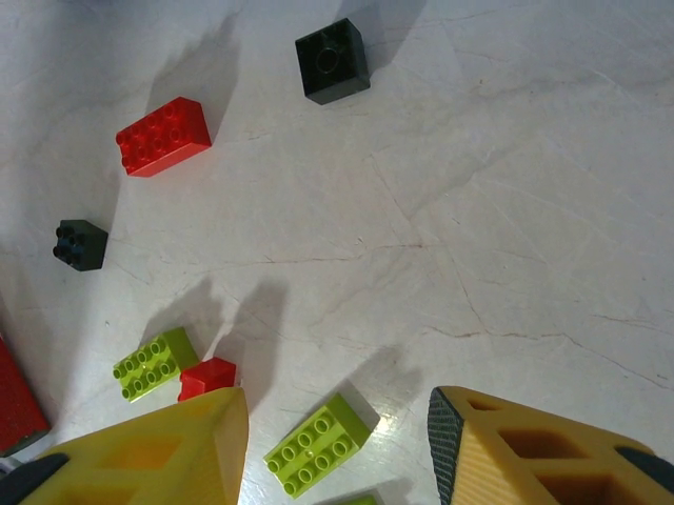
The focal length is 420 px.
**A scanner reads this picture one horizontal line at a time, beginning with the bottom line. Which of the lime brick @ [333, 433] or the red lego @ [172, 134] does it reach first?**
the lime brick

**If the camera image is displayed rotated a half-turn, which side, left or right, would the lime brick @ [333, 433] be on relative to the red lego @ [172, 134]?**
left

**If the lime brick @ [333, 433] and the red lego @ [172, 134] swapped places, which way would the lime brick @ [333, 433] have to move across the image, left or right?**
left

